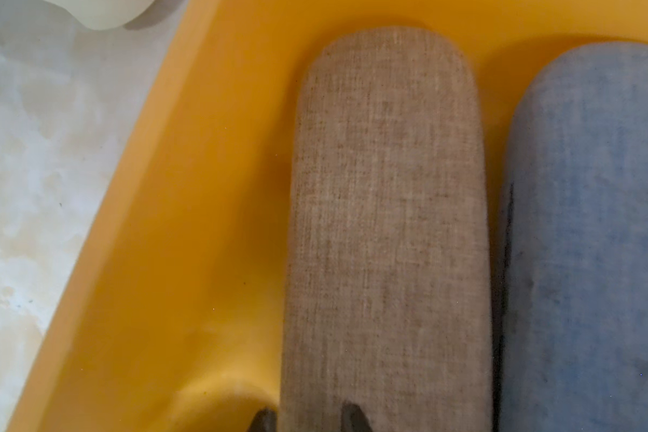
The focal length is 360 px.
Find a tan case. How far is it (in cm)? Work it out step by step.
Location: (386, 247)
Opposite edges: (286, 293), (490, 293)
Apparent span = 490 - 286 = 204 px
Physical span ≈ 5.8 cm
Distance = focal length · physical span / apparent span = 360 · 5.8 / 204 = 10.2 cm
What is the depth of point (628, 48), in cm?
10.1
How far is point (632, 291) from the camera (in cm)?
8.9
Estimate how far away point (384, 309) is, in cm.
9.8
